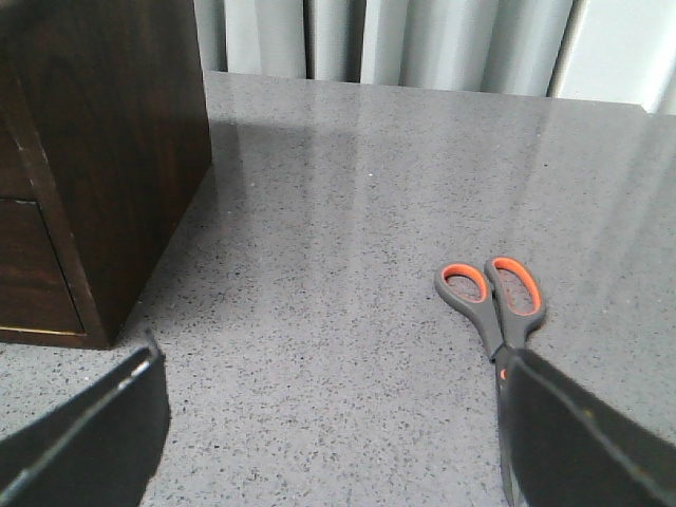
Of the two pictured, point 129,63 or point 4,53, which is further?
point 129,63

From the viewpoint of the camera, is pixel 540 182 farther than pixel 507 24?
No

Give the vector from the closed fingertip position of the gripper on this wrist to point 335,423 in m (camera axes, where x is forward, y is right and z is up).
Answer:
(0.185, -0.004, -0.073)

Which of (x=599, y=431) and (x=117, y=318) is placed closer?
(x=599, y=431)

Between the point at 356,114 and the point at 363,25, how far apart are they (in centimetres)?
13.6

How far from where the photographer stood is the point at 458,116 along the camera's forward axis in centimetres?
64.1

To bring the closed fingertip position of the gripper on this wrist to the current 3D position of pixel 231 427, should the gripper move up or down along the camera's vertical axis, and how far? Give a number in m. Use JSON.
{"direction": "down", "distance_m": 0.074}

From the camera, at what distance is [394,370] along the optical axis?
1.093 ft

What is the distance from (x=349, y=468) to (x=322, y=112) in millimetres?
455

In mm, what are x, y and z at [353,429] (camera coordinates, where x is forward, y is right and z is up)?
(299, 7, -108)

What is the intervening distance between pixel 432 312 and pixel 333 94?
0.399 meters

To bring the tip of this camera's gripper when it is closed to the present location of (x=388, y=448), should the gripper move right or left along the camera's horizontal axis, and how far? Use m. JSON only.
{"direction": "right", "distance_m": 0.025}

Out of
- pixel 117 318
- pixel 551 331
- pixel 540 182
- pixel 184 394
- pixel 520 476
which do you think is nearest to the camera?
pixel 520 476

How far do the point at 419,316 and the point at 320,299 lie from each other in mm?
73

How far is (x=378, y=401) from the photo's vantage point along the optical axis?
31.4cm

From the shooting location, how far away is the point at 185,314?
36.3 cm

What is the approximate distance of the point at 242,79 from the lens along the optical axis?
70.2 cm

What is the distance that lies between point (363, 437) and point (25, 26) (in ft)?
0.864

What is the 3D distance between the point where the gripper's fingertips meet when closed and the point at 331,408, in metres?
0.204

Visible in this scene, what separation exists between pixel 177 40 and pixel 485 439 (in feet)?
1.170

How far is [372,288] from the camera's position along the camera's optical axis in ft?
1.287

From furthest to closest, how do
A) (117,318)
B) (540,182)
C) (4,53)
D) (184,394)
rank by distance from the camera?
1. (540,182)
2. (117,318)
3. (184,394)
4. (4,53)

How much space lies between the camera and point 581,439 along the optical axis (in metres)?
0.084

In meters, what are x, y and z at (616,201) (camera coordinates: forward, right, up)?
(0.502, 0.264, 0.040)

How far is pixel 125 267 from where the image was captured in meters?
0.345

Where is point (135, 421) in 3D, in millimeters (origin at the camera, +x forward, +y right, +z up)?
(97, -38, -33)

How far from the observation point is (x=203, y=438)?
0.291 m
